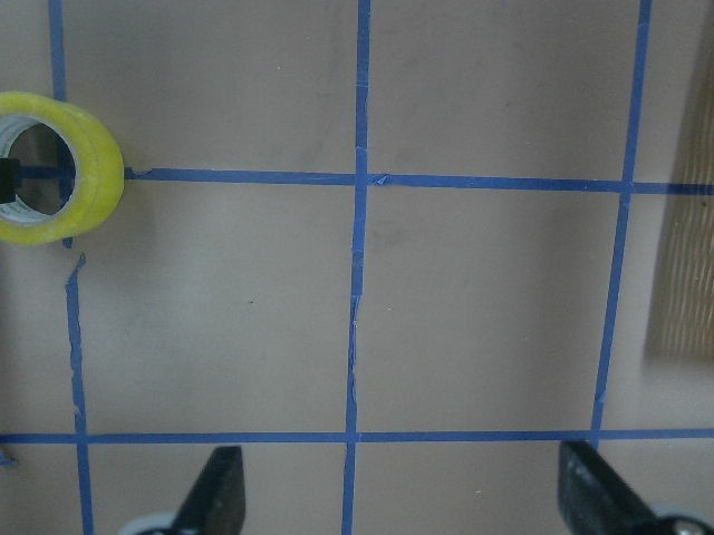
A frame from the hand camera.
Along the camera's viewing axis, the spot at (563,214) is 18 inches out.
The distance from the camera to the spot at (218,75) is 16 inches.
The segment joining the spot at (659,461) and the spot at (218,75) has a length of 22 inches.
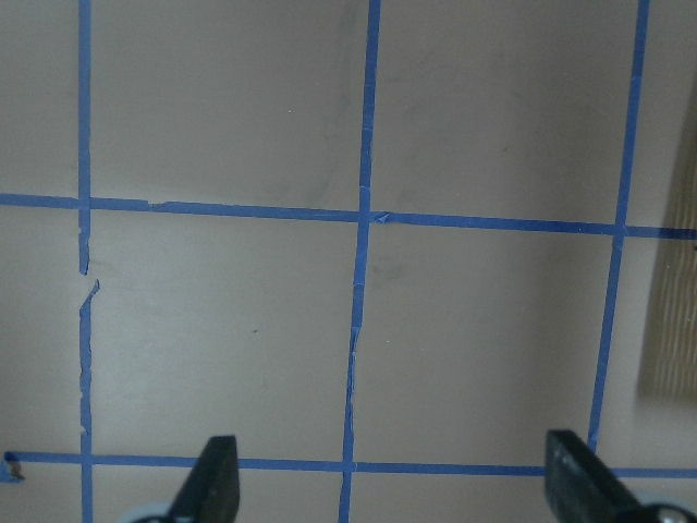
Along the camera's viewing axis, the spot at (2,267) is 17 inches out.
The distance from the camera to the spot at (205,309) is 18 inches.
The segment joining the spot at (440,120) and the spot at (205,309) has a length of 11 inches.
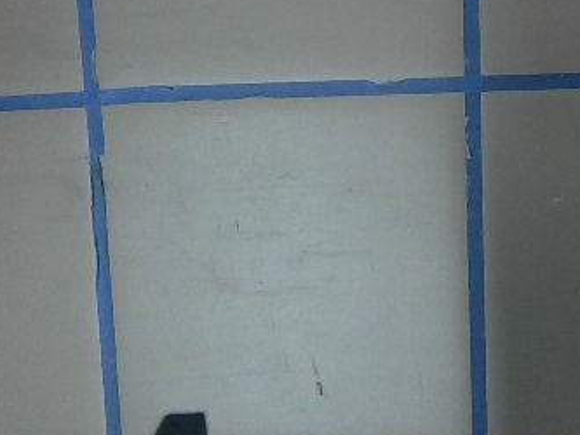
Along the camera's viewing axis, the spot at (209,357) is 21 inches out.
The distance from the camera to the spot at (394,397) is 21 inches.
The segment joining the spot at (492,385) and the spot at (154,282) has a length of 9 inches.
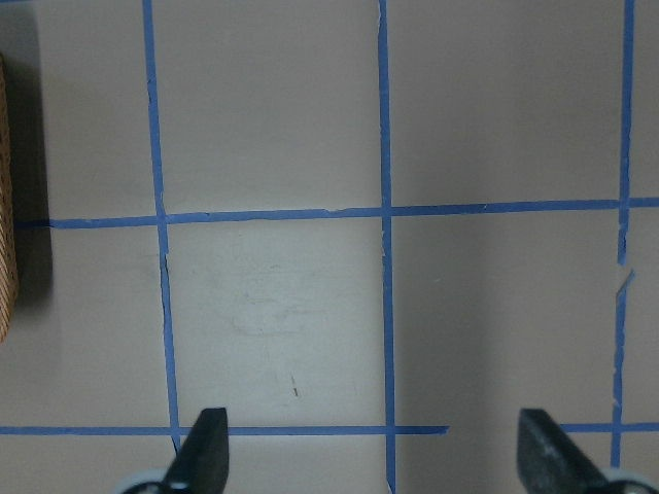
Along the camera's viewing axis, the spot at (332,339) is 20 inches out.
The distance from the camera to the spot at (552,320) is 20 inches.
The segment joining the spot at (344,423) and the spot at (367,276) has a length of 6 inches.
